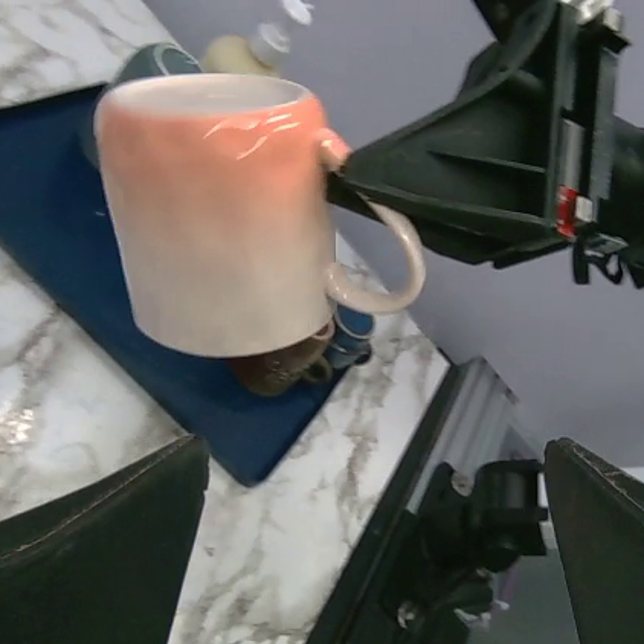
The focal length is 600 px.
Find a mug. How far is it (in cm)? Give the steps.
Location: (267, 374)
Edge pixels: (240, 382), (324, 350)
Apparent size = √((324 − 240)² + (382 − 350)²) = 90 px
True size ≈ 8.3 cm
Depth = focal length × true size / apparent size = 600 × 8.3 / 90 = 55.3 cm
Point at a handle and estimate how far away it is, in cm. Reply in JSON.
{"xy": [345, 290], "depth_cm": 24.2}
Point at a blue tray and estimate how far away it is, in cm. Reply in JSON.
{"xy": [9, 164], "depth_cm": 46.8}
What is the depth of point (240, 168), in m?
0.187
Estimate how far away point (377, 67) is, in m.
0.663
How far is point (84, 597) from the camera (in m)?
0.092
